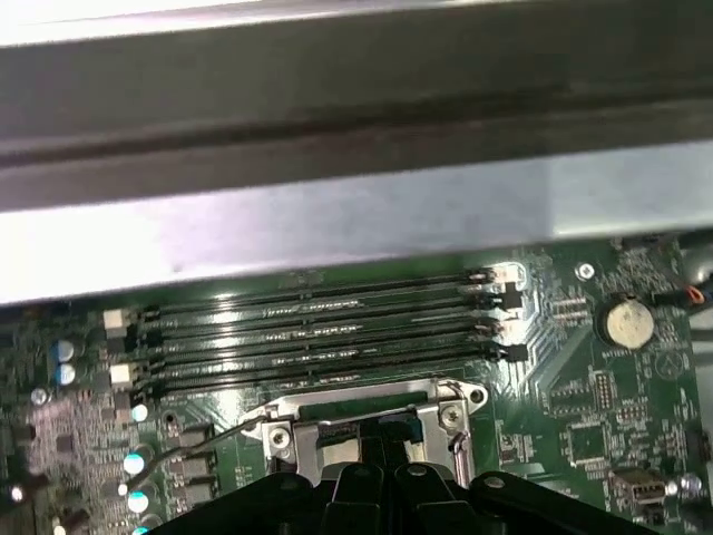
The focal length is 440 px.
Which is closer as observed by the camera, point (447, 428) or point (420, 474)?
point (420, 474)

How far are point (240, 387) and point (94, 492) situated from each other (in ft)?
0.238

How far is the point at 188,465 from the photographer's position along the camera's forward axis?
0.172 meters

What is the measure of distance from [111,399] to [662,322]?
0.232 meters

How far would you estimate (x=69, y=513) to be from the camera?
6.90 inches

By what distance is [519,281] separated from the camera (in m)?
0.184

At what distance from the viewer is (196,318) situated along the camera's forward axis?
0.178 metres

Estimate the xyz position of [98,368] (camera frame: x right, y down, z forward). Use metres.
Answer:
(-0.104, 0.039, 0.178)

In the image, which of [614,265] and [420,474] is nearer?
[420,474]

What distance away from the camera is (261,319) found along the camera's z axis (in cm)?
17.9

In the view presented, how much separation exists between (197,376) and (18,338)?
0.245ft

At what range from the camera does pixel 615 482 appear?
184 mm

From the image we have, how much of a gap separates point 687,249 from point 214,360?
0.720 feet

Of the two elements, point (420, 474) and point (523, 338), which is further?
point (523, 338)

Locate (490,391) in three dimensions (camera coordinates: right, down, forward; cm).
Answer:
(5.7, 5.0, 18.4)

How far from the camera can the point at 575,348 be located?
186 millimetres

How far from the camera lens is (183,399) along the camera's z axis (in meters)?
0.179

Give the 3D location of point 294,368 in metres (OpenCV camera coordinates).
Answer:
(-0.024, 0.039, 0.180)

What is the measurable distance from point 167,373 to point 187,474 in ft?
0.131

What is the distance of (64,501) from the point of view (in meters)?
0.176

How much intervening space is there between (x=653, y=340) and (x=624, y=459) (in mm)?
52
